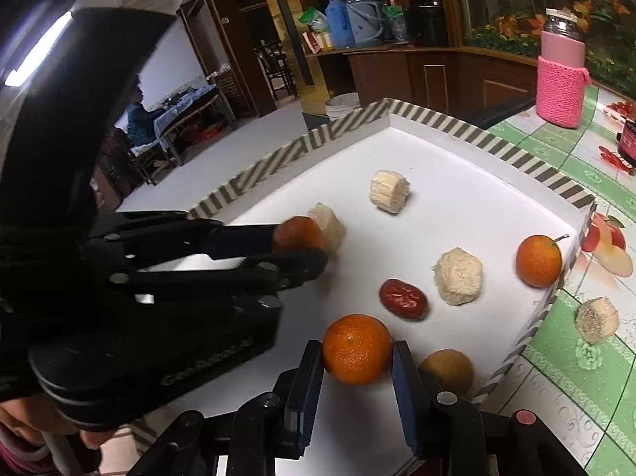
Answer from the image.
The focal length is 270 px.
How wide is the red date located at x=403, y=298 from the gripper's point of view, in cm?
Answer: Approximately 1.8 centimeters
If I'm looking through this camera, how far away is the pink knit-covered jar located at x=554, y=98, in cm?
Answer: Approximately 23.3 centimeters
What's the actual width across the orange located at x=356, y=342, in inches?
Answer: Approximately 1.1 inches
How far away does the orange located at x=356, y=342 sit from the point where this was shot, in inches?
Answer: Approximately 4.2 inches
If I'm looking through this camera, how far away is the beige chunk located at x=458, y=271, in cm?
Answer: Approximately 14.0 centimeters
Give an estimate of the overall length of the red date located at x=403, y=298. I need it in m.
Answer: Approximately 0.029 meters
